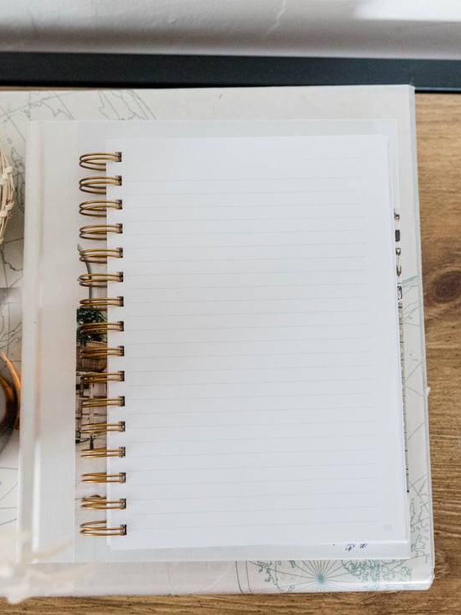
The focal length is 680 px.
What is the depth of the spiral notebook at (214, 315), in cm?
42.7
